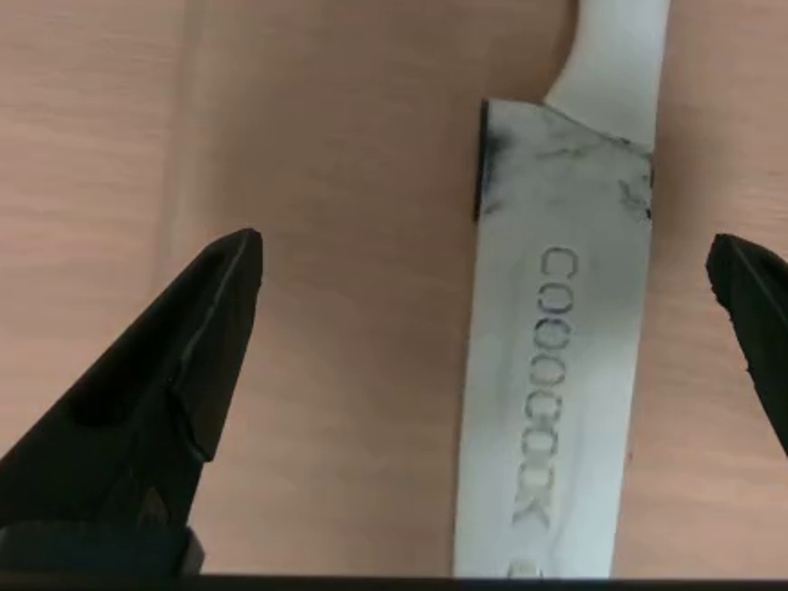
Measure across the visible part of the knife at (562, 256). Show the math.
True size ≈ 4.5 cm
Opposite edges: (476, 247), (649, 266)
Size in the image = √((649 - 476)² + (266 - 247)²) = 174 px
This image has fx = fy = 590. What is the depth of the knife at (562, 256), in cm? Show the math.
Distance = focal length · true size / size in the image = 590 · 4.5 / 174 = 15.3 cm
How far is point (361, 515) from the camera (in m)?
0.165
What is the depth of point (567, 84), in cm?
15.4
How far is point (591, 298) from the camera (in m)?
0.153
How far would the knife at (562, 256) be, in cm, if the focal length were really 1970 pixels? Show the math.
Distance = focal length · true size / size in the image = 1970 · 4.5 / 174 = 50.9 cm
